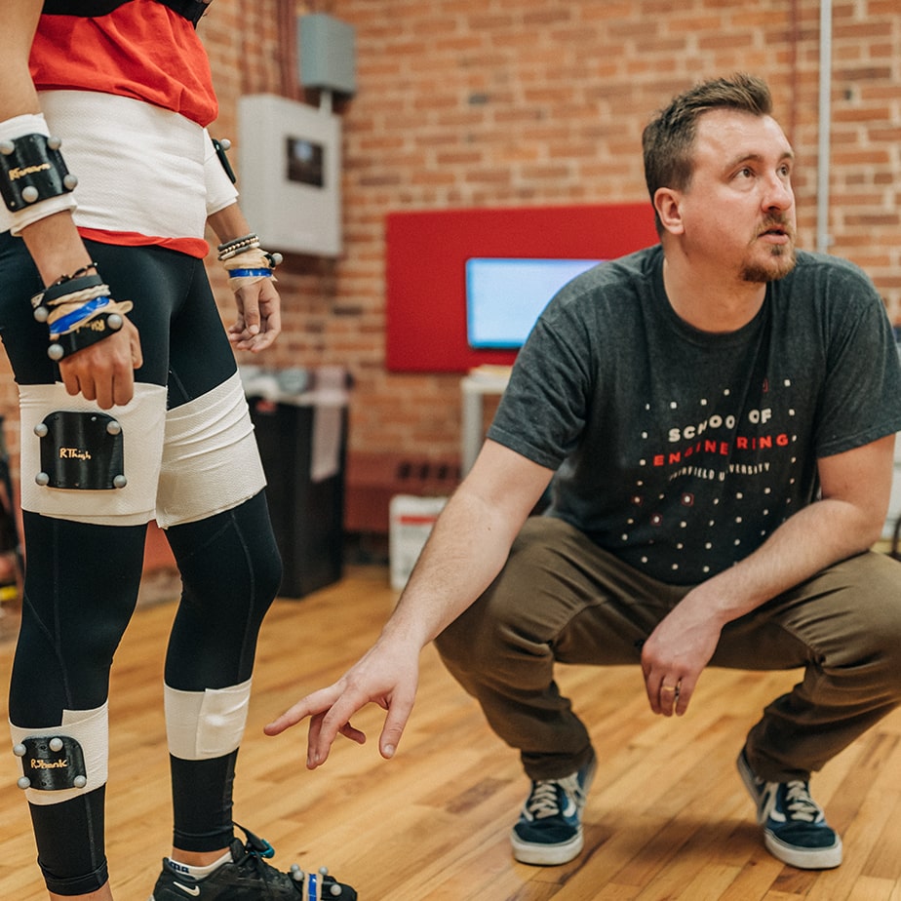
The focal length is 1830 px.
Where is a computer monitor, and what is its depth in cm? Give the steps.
Position in the image: (512, 295)
Edges: (466, 327), (599, 259)
Size in the image = sqrt((599 - 466)^2 + (327 - 259)^2) = 149 px
Real size: about 39.2 cm
Depth = focal length * real size / size in the image = 1830 * 39.2 / 149 = 481.4 cm
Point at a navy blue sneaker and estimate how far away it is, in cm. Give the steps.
Position in the image: (792, 821)
Edges: (738, 755), (831, 868)
Size in the image = sqrt((831 - 738)^2 + (868 - 755)^2) = 146 px
Real size: about 21.0 cm
Depth = focal length * real size / size in the image = 1830 * 21.0 / 146 = 263.2 cm
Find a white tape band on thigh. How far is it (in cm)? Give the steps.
Position in the image: (209, 456)
Edges: (177, 525), (236, 372)
Size in the image = sqrt((236 - 177)^2 + (525 - 372)^2) = 164 px
Real size: about 21.0 cm
Depth = focal length * real size / size in the image = 1830 * 21.0 / 164 = 234.3 cm
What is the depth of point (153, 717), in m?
3.25
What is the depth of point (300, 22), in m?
5.01
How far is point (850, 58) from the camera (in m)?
4.67
